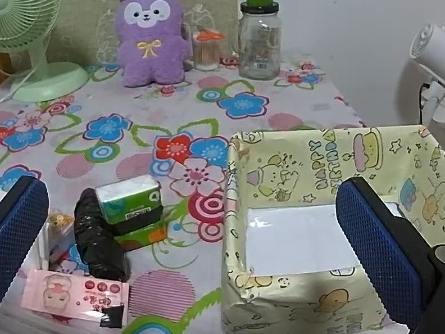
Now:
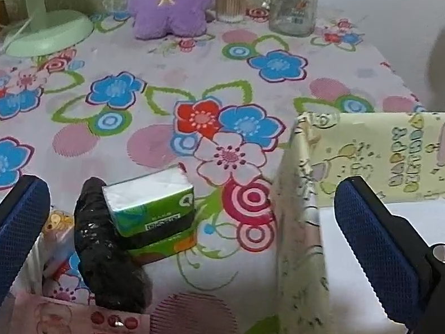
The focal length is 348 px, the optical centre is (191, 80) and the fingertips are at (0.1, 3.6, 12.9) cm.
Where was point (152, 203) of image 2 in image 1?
[130, 197]
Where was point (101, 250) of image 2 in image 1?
[94, 232]
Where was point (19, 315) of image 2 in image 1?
[30, 286]
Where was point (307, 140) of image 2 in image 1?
[238, 152]
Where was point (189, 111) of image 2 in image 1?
[166, 143]
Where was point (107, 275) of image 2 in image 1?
[98, 248]
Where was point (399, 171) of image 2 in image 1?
[323, 176]
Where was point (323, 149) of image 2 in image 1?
[255, 160]
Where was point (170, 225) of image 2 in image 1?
[144, 216]
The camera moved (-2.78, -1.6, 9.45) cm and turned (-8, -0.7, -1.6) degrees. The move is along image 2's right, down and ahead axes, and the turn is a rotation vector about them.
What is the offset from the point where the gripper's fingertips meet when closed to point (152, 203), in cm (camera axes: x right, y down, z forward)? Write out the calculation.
Match in image 1: (130, 197)
Lens distortion: small
Corrected for the turn = (130, 197) rotated by (8, 0.7, 1.6) degrees = (134, 143)
Disparity in y = 143 − 203 = -60 px
Pixels from centre = 143 − 80 = 63 px
Depth = (focal length × move down − pixels from centre × move ahead) ÷ disparity = (348 × (-1.6) − 63 × 9.45) ÷ (-60) = (-556.8 − 595.35) ÷ (-60) = -1152.15 ÷ (-60) = 19.2 cm
Right of the camera ≈ -2.3 cm
Down from the camera ≈ 7.1 cm
From the fingertips = (right, down, depth) − fingertips = (-2.3, 7.1, 19.2) − (0.1, 3.6, 12.9) = (-2.4, 3.5, 6.3) cm
Would closing now pinch that exact spot? no
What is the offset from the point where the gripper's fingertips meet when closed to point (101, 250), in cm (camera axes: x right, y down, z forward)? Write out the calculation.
Match in image 1: (94, 232)
Lens distortion: large, but it has little effect on this depth
Corrected for the turn = (94, 232) rotated by (8, 0.7, 1.6) degrees = (100, 174)
Disparity in y = 174 − 250 = -76 px
Pixels from centre = 174 − 80 = 94 px
Depth = (focal length × move down − pixels from centre × move ahead) ÷ disparity = (348 × (-1.6) − 94 × 9.45) ÷ (-76) = (-556.8 − 888.3) ÷ (-76) = -1445.1 ÷ (-76) = 19.0 cm
Right of the camera ≈ -5.5 cm
Down from the camera ≈ 10.5 cm
From the fingertips = (right, down, depth) − fingertips = (-5.5, 10.5, 19.0) − (0.1, 3.6, 12.9) = (-5.6, 6.9, 6.1) cm
Would closing now pinch that exact spot? no
